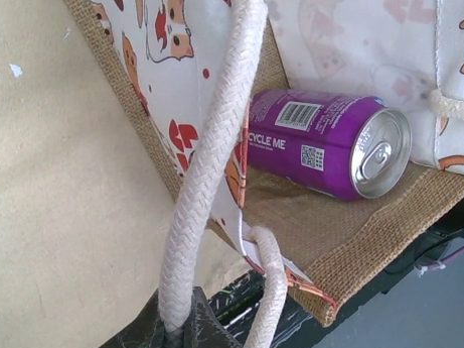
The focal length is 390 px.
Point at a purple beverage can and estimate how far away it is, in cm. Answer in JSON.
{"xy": [318, 143], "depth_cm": 23.5}
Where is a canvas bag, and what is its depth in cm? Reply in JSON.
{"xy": [348, 226], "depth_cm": 23.1}
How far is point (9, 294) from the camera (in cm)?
26.3
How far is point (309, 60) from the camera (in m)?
0.284
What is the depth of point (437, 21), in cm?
19.9
